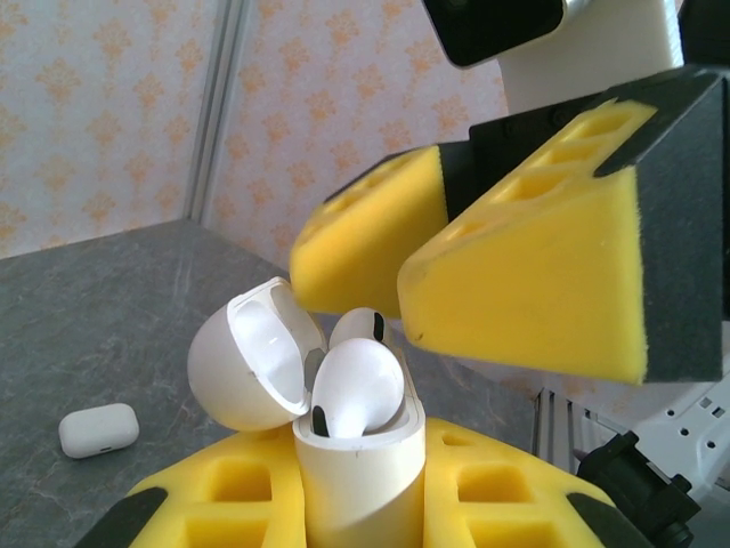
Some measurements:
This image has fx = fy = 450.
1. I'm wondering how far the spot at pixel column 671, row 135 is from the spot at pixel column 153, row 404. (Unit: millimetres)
It's about 487 mm.
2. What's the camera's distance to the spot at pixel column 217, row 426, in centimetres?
I'd say 45.6 cm.
